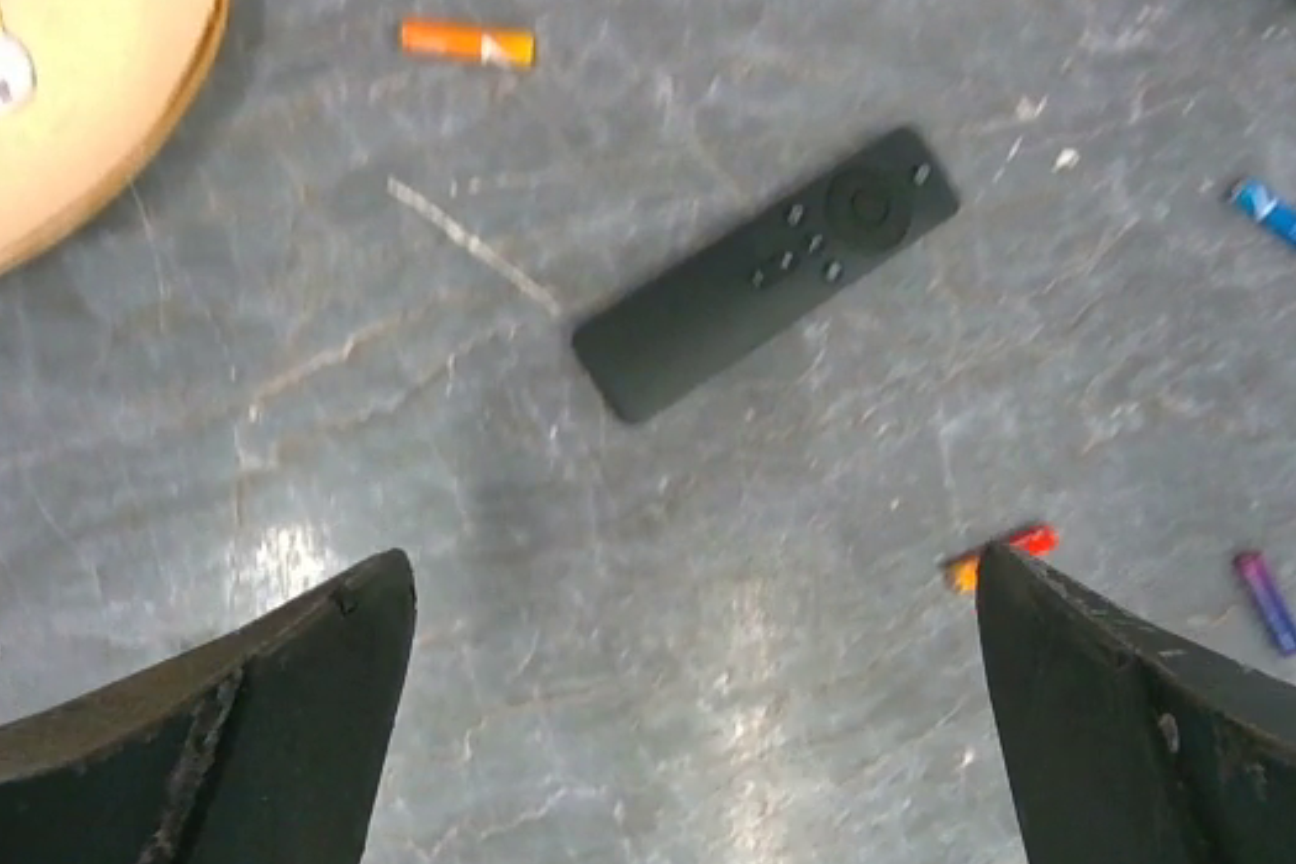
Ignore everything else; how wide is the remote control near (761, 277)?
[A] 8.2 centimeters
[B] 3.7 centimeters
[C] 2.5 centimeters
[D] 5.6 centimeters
[B] 3.7 centimeters
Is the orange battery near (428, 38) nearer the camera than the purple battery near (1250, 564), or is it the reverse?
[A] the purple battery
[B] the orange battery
[B] the orange battery
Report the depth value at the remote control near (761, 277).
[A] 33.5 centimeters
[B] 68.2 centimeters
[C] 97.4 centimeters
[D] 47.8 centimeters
[A] 33.5 centimeters
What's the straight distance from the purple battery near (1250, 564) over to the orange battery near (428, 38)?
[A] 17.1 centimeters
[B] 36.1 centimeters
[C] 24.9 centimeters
[B] 36.1 centimeters
